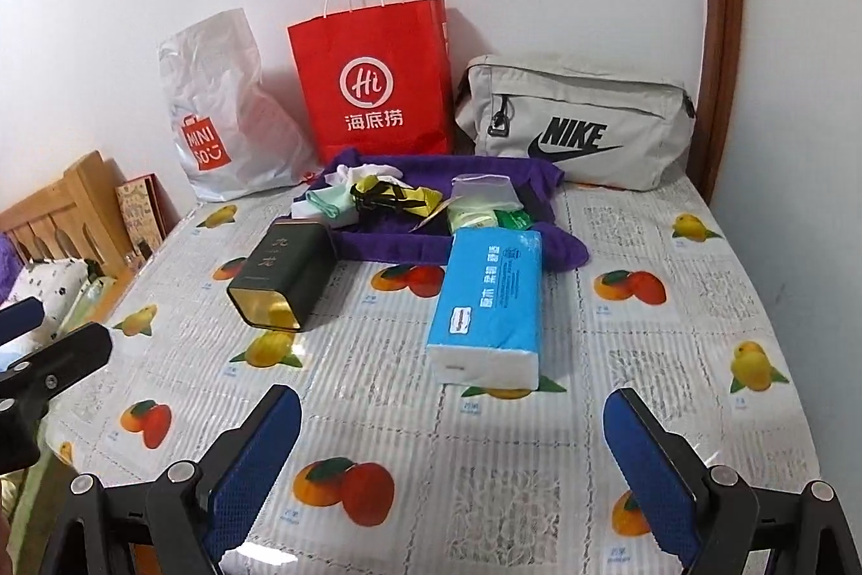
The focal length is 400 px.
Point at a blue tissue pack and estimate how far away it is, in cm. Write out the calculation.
Location: (485, 329)
Opposite edges: (436, 306), (539, 309)
Apparent span = sqrt((539 - 436)^2 + (309 - 306)^2) = 103 px
True span ≈ 8.6 cm
Distance from the camera = focal length * true span / apparent span = 400 * 8.6 / 103 = 33.4 cm
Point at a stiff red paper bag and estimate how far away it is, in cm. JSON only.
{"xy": [374, 73], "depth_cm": 54.0}
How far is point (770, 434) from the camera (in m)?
0.253
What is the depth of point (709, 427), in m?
0.274
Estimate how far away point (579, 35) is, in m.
0.576
